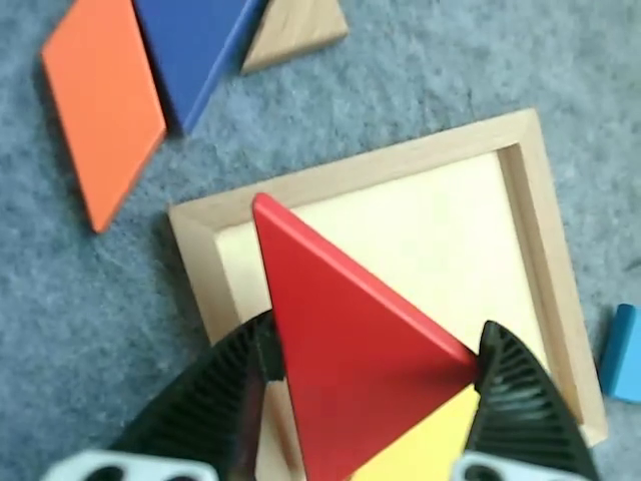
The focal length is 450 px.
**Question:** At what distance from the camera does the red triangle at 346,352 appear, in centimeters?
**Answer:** 11 cm

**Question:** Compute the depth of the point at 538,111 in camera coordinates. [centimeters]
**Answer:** 16 cm

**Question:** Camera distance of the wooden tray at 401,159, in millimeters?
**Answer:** 138 mm

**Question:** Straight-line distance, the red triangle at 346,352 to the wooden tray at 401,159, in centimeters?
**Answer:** 6 cm

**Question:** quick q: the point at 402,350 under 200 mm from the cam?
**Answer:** yes

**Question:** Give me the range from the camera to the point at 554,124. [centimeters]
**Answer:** 16 cm

